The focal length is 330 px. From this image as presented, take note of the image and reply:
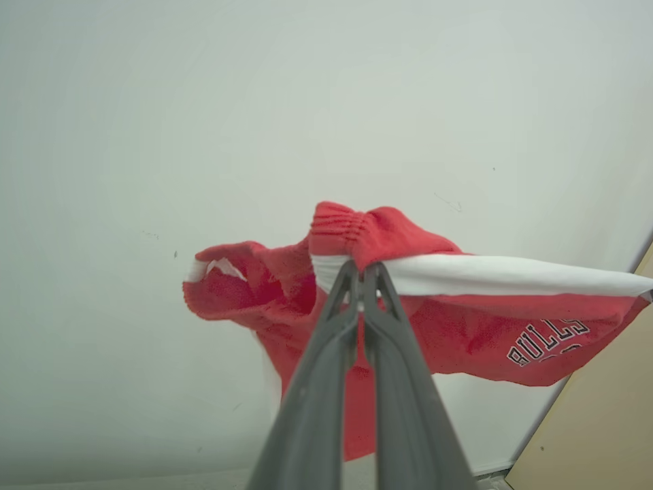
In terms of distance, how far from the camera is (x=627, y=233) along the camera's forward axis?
73.1cm

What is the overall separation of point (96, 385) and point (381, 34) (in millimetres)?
609

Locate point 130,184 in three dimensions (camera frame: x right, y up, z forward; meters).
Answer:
(-0.227, 0.071, 0.401)

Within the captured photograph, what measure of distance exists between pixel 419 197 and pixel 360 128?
6.18 inches

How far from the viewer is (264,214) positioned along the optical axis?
469 millimetres

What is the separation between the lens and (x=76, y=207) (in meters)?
0.390

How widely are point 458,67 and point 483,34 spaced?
0.216ft

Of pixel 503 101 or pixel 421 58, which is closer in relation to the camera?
pixel 421 58

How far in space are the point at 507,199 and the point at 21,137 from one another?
0.717 metres

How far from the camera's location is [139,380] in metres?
0.483

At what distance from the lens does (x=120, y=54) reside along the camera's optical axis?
35.7 cm

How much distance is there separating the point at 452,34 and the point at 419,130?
147 mm

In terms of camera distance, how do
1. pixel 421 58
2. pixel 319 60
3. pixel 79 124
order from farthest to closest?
pixel 421 58, pixel 319 60, pixel 79 124

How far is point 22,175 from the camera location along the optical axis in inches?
14.27

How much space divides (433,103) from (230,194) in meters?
0.333

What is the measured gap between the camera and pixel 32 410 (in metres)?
0.445

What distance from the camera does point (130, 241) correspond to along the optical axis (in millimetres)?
422

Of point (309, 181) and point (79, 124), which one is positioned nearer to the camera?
point (79, 124)

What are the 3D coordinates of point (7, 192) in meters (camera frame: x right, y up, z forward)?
(-0.335, 0.055, 0.362)

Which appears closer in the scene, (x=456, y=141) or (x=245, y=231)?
(x=245, y=231)

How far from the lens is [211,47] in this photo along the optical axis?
38.3 cm

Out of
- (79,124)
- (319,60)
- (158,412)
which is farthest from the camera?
(158,412)

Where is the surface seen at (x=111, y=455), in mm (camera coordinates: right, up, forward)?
(-314, -309, 507)
